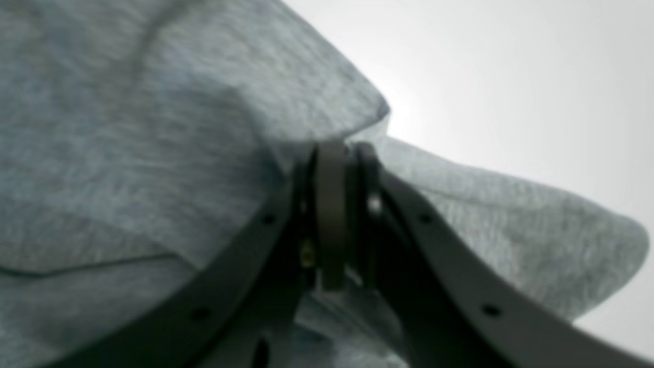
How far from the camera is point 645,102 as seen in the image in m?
0.176

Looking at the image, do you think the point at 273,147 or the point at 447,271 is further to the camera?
the point at 273,147

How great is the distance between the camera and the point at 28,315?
0.144 m

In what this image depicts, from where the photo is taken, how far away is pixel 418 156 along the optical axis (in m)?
0.167

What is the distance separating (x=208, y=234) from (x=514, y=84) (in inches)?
6.23

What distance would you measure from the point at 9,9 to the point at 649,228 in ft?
1.071

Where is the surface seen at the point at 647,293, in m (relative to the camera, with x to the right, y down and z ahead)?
(0.193, 0.066, 0.199)

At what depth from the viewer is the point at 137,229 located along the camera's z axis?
0.141 meters

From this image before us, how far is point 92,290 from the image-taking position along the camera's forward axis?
0.145 meters

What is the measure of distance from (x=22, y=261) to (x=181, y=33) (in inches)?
4.28

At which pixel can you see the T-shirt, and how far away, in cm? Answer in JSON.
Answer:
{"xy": [129, 133], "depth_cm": 13.9}

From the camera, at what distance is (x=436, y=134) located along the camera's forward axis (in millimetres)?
170

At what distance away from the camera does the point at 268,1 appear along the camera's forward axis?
149 mm

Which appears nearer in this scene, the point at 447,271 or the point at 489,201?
the point at 447,271

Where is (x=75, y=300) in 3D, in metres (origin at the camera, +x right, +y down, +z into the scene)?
(-0.099, 0.046, 0.144)

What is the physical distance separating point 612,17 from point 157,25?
0.694 feet

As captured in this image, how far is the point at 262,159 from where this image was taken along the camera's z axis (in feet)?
0.462
